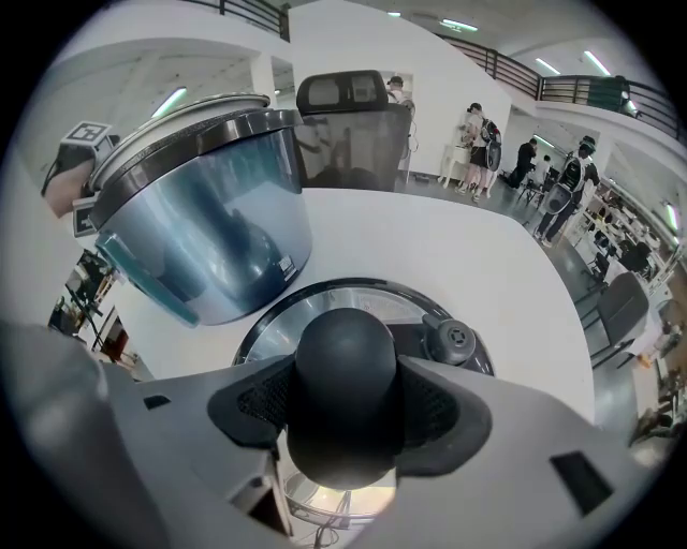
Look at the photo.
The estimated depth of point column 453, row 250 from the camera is 10 inches.
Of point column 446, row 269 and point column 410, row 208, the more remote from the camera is point column 410, row 208.
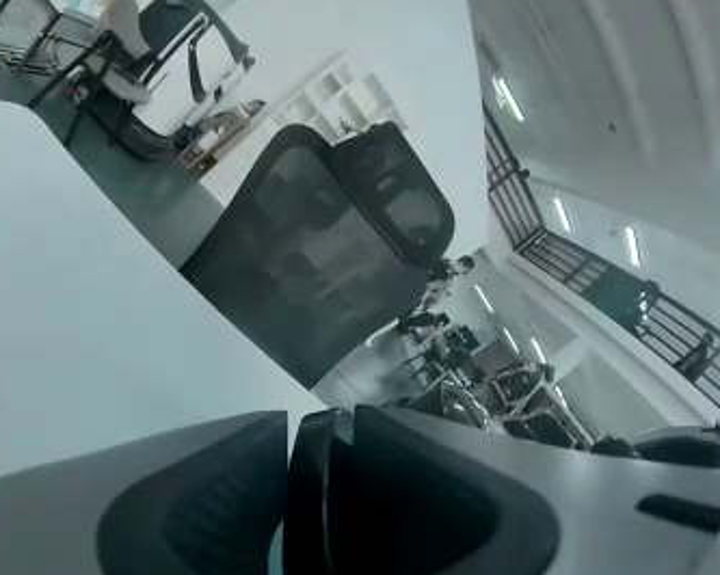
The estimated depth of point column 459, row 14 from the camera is 109 inches.
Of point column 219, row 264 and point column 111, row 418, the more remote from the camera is point column 219, row 264.
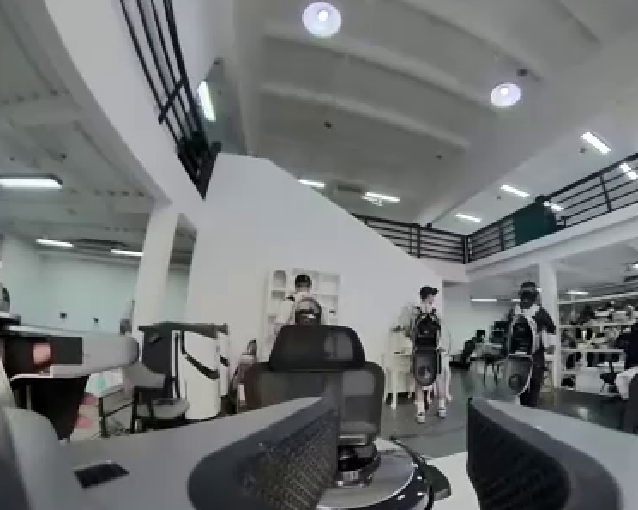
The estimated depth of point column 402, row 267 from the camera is 161 inches.
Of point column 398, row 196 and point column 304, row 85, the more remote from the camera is point column 398, row 196.
